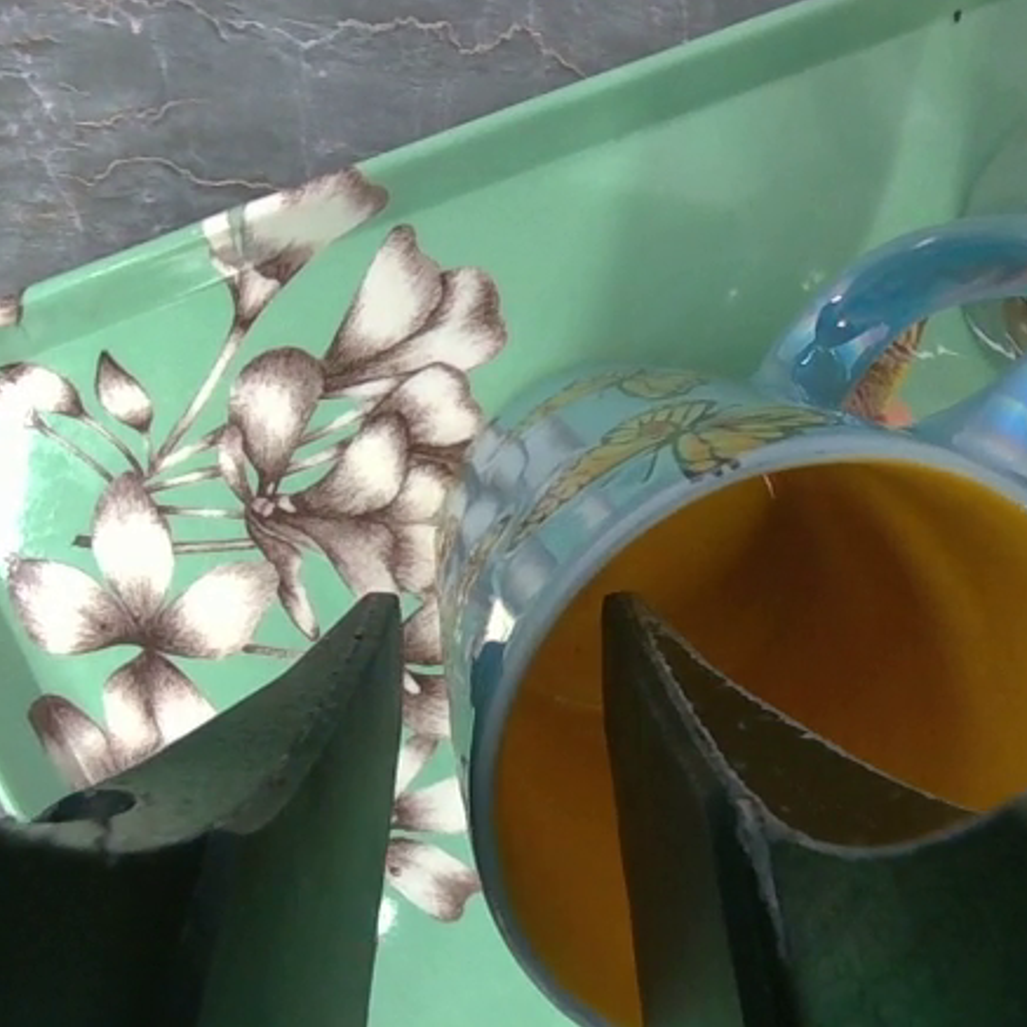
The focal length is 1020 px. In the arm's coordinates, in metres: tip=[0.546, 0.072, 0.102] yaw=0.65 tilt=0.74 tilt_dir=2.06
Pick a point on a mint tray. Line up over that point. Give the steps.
Mint tray: pixel (616, 222)
Where the gripper would land: (504, 611)
Gap right in the image ≈ 0.036 m
Gap up in the image ≈ 0.063 m
Image right, in the arm's axes = (cos(yaw), sin(yaw)) = (cos(0.65), sin(0.65)) = (0.796, 0.605)
Image up, in the arm's axes = (-sin(yaw), cos(yaw)) = (-0.605, 0.796)
Move = gap right × image right + gap up × image up = 0.036 × (0.796, 0.605) + 0.063 × (-0.605, 0.796) = (-0.009, 0.072) m
New position = tip + move = (0.546, 0.072) + (-0.009, 0.072) = (0.537, 0.144) m
Distance to move = √((-0.009)² + 0.072²) = 0.073 m
Lined up to begin with (within 0.02 m)? 0.073 ≥ 0.02, so no
